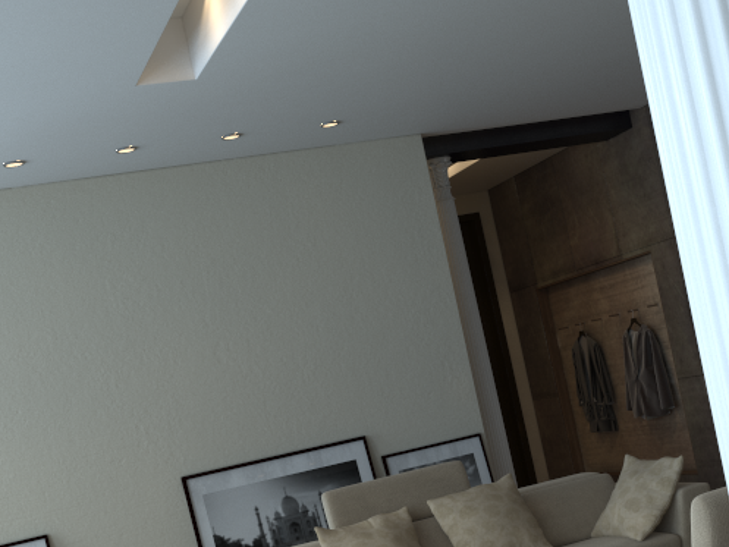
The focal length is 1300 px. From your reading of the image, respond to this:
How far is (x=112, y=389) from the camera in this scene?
25.6 feet

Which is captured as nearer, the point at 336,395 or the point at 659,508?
the point at 659,508

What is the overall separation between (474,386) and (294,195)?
1699mm

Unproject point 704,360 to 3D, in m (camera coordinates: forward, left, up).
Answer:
(1.07, -0.28, -0.07)

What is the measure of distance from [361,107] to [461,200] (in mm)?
4447

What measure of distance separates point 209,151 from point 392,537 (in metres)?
2.76

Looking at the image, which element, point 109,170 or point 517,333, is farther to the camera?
point 517,333

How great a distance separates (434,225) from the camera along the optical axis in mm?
8599

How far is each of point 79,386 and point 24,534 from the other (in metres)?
0.91

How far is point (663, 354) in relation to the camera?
9.78m

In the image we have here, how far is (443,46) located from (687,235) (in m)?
5.61

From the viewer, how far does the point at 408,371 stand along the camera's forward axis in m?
8.39

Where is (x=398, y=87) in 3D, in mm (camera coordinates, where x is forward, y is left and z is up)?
(7239, -190, 1014)

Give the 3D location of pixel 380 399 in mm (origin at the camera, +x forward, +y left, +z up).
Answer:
(8296, -103, -806)

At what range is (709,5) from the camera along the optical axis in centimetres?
101

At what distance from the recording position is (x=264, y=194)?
8275 mm

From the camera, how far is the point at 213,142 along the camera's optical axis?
7705mm

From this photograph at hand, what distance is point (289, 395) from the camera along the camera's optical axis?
812 cm

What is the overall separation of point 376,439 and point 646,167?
2.93 meters

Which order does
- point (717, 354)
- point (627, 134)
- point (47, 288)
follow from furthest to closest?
point (627, 134), point (47, 288), point (717, 354)

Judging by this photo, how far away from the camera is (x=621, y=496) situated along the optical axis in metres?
6.59

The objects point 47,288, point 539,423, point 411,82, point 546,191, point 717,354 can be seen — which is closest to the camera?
point 717,354

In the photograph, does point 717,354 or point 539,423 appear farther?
point 539,423
